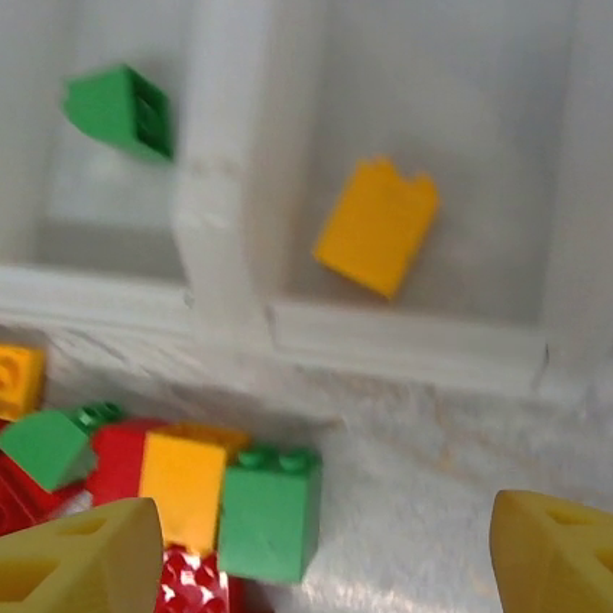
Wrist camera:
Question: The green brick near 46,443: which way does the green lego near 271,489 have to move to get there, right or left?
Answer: left

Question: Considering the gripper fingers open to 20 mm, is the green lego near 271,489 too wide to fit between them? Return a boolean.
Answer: true

